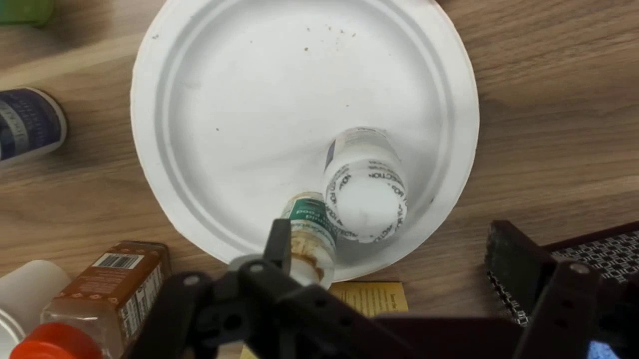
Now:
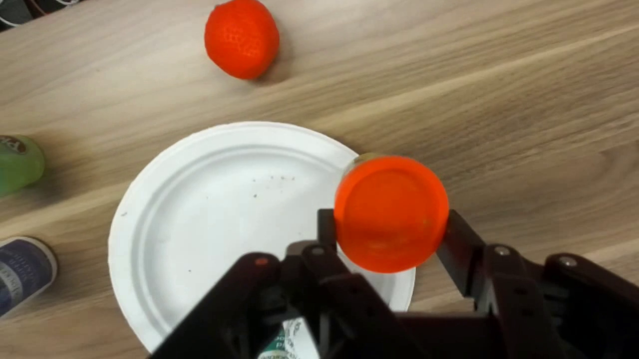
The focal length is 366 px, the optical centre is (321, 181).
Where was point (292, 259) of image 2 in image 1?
on the gripper
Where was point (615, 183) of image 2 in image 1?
out of view
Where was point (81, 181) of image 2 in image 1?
[94, 27]
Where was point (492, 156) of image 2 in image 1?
[575, 39]
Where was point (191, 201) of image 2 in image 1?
[216, 62]
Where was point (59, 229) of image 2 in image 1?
[69, 83]
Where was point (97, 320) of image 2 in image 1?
[108, 192]
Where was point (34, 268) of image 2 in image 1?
[41, 118]
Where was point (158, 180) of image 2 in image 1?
[181, 24]
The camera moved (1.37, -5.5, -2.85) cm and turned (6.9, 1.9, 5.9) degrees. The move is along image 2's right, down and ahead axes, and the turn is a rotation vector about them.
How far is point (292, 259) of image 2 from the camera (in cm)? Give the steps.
Same point in image 1: it moves with the camera, so can't triangulate
Depth ≈ 12.7 cm
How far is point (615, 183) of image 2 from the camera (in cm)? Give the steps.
Same point in image 1: out of view, so can't triangulate
Depth ≈ 26.8 cm
